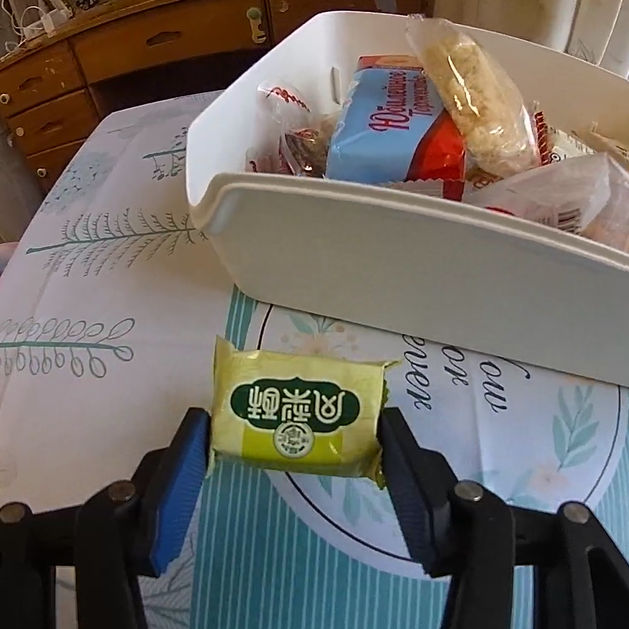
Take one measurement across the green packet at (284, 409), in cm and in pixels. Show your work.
Physical size ≈ 4.9 cm
Opposite edges: (213, 400), (376, 422)
Apparent size = √((376 - 213)² + (422 - 400)²) = 164 px
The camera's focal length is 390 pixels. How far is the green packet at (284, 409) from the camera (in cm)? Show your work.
Distance = focal length × physical size / apparent size = 390 × 4.9 / 164 = 11.7 cm
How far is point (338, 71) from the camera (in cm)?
28.3
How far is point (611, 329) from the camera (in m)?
0.115
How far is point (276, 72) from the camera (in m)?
0.196
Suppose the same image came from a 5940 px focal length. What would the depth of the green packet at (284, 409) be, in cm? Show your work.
Distance = focal length × physical size / apparent size = 5940 × 4.9 / 164 = 177.5 cm
